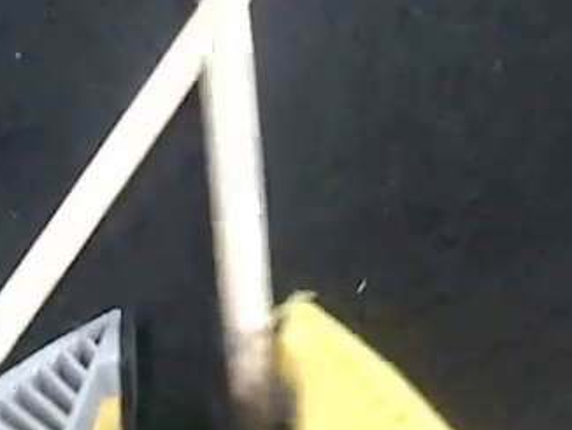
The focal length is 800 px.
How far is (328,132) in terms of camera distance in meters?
0.136

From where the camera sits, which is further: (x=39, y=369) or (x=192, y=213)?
(x=192, y=213)

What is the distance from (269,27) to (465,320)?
0.061 m

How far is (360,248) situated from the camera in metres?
0.139

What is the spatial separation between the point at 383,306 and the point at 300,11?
5.2 cm

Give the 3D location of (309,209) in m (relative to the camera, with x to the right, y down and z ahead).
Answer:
(0.004, -0.001, 0.137)

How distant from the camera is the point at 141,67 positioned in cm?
13.9

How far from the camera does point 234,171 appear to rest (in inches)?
5.40

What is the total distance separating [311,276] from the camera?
138mm

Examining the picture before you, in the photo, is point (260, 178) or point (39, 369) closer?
point (39, 369)

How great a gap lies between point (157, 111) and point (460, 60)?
5.2 centimetres

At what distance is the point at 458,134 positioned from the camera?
141 millimetres

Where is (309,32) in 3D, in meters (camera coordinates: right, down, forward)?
(0.004, -0.030, 0.134)

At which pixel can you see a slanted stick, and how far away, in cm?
(95, 178), 13.9 cm

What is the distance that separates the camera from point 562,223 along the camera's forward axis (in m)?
0.148

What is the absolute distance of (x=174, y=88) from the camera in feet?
0.462

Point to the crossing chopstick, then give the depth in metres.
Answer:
[227, 185], 0.138 metres
